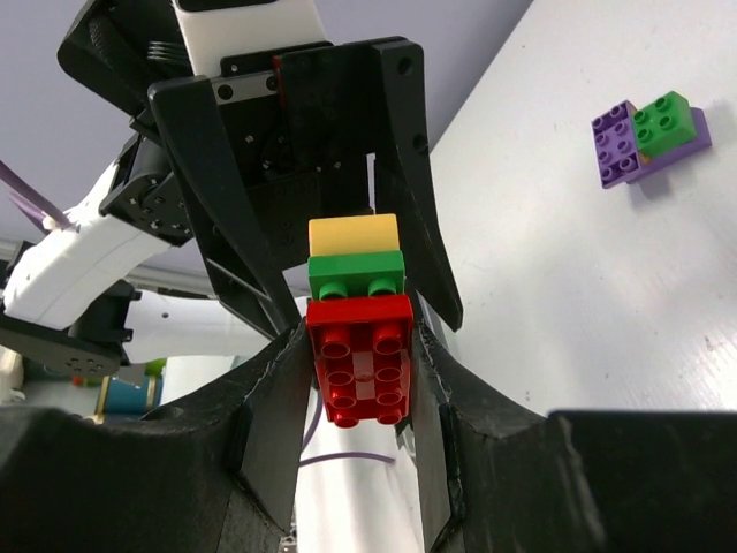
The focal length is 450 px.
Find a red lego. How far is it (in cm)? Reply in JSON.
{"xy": [362, 334], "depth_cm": 14.0}
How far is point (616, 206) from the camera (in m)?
0.38
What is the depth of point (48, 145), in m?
0.60
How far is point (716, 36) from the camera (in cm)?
32.9
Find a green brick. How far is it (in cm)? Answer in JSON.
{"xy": [663, 123], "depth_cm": 31.2}
